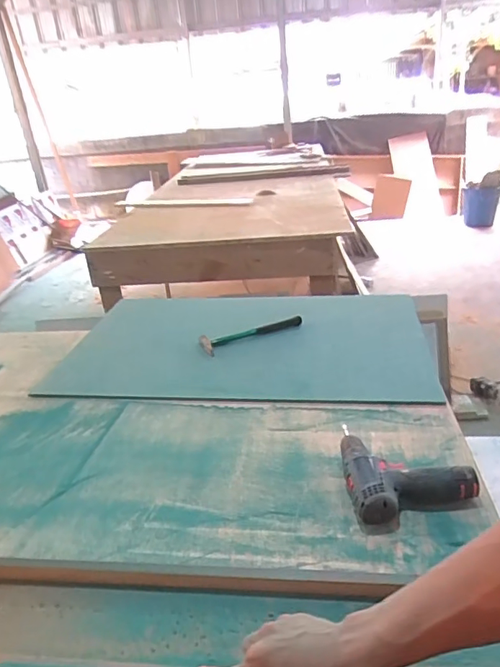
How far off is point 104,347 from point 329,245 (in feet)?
3.840

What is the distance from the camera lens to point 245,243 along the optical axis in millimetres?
2045

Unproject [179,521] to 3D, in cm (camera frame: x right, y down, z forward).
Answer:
(-10.7, 28.7, 74.7)

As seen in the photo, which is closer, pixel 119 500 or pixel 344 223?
pixel 119 500

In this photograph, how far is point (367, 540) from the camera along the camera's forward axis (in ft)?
2.265

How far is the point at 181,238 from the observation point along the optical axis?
2136mm

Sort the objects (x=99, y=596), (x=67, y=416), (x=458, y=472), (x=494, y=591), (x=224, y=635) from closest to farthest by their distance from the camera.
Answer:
1. (x=494, y=591)
2. (x=224, y=635)
3. (x=99, y=596)
4. (x=458, y=472)
5. (x=67, y=416)

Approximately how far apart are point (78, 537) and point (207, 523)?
0.195 m

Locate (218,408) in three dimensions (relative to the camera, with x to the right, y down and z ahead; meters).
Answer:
(-0.064, 0.153, 0.999)

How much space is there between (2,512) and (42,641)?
275 mm

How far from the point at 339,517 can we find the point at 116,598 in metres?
0.328

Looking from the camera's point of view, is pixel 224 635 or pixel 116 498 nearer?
pixel 224 635

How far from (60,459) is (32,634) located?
0.346m

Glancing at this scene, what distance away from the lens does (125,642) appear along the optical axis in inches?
22.64

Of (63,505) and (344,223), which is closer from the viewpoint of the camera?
(63,505)

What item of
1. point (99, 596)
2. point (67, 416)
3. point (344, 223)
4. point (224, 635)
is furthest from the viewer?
point (344, 223)

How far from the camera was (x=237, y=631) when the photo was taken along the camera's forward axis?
57.8 cm

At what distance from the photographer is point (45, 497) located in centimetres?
81.1

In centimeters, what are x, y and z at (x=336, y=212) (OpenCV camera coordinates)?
(39.0, -54.5, 219.9)

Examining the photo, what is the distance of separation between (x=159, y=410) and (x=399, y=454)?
48.2 cm

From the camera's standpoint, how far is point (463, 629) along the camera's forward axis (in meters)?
0.374

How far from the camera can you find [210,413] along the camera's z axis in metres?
0.989

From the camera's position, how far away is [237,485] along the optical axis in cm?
79.8
